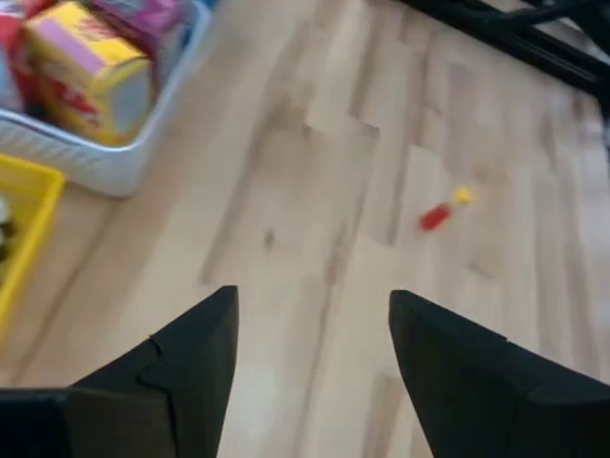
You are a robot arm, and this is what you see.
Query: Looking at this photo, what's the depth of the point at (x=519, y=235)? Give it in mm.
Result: It's about 508 millimeters away.
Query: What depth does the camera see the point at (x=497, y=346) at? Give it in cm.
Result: 7.5 centimeters, roughly.
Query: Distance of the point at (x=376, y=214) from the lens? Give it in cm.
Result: Maybe 44.9 centimeters.
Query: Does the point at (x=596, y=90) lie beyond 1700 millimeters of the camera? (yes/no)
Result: No
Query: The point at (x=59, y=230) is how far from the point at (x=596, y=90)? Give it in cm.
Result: I'd say 81.6 centimeters.
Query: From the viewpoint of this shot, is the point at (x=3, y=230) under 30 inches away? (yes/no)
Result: Yes
